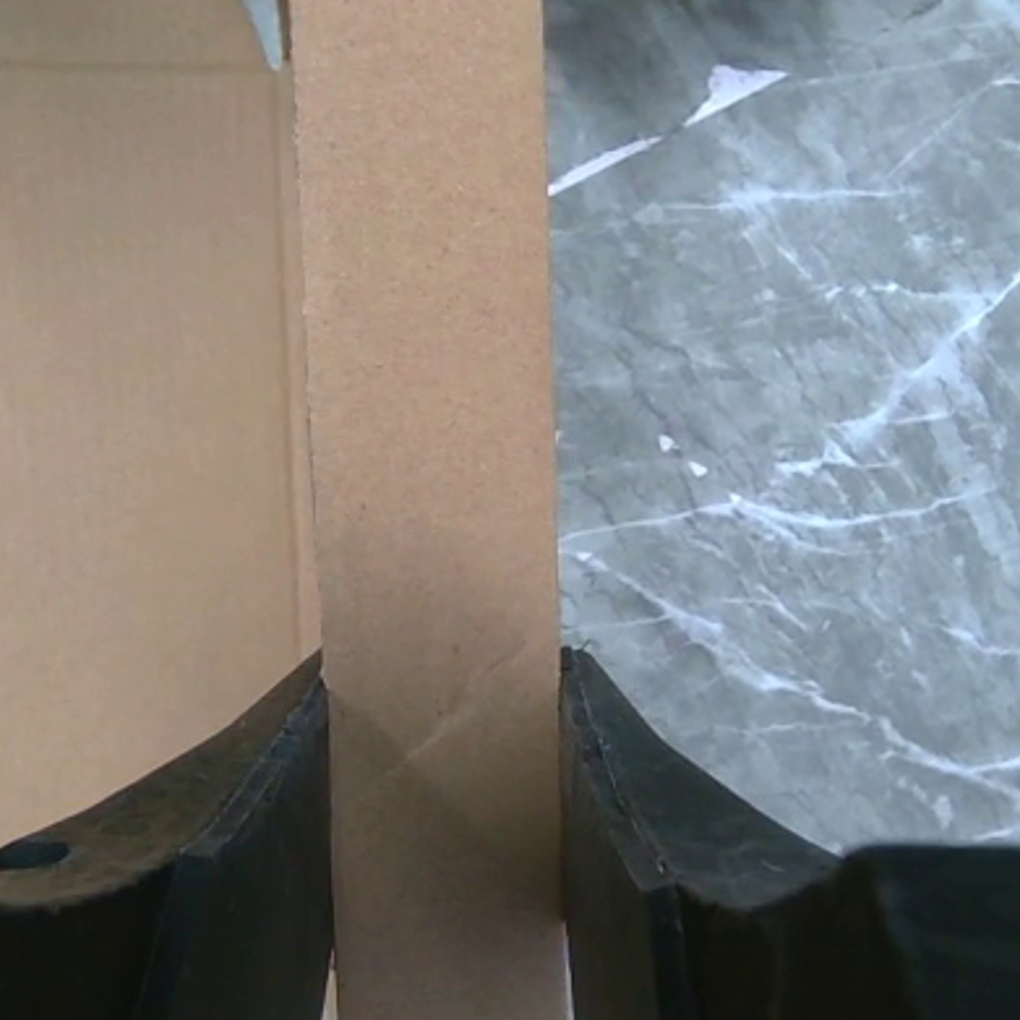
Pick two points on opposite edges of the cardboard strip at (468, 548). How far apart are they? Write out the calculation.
True size ~ 2.8 cm
Endpoints: (320, 553), (555, 546)
Apparent size = sqrt((555 - 320)**2 + (553 - 546)**2) = 235 px
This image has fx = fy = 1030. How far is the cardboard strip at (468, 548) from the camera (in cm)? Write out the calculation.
Distance from the camera = focal length * true size / apparent size = 1030 * 2.8 / 235 = 12.3 cm
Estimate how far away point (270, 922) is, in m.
0.095
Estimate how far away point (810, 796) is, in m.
0.280
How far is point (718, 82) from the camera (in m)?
0.256
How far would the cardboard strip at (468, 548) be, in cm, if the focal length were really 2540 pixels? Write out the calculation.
Distance from the camera = focal length * true size / apparent size = 2540 * 2.8 / 235 = 30.3 cm
